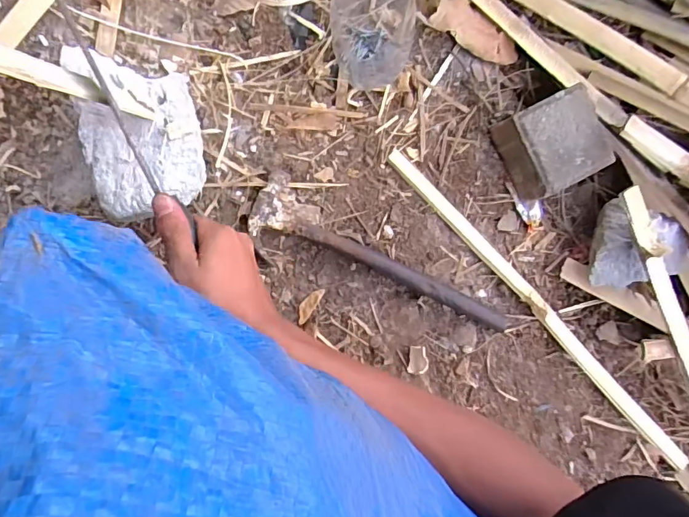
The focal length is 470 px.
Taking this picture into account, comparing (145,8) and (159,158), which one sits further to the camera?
(145,8)

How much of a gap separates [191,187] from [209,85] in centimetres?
12.7

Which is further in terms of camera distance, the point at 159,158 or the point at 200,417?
the point at 159,158

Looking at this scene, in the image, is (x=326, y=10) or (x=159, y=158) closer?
(x=159, y=158)

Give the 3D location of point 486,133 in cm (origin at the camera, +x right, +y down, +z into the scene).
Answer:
(17.0, -14.9, 56.0)

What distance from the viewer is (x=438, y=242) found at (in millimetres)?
541

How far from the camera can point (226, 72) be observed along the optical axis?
1.674 feet

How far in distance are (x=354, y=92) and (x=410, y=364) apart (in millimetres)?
313

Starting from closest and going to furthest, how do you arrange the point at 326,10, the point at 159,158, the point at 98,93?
the point at 98,93 → the point at 159,158 → the point at 326,10

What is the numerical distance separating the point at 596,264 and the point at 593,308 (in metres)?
0.07

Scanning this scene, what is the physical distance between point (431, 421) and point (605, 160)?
14.60 inches

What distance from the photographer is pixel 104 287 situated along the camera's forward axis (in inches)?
4.16

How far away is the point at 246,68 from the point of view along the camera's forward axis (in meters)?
0.52

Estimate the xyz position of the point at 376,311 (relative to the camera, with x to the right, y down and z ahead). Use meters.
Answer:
(0.036, 0.060, 0.527)

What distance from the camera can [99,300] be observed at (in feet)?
0.34

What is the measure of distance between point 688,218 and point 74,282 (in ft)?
2.01

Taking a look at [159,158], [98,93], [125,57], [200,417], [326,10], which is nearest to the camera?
[200,417]

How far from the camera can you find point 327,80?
536 millimetres

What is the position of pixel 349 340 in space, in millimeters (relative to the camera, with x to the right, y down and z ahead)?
(5, 91, 520)

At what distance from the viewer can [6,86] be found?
0.49 meters

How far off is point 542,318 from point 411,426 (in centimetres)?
28.8

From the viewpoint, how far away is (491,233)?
1.829 feet

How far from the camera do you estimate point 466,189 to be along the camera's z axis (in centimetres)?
55.2
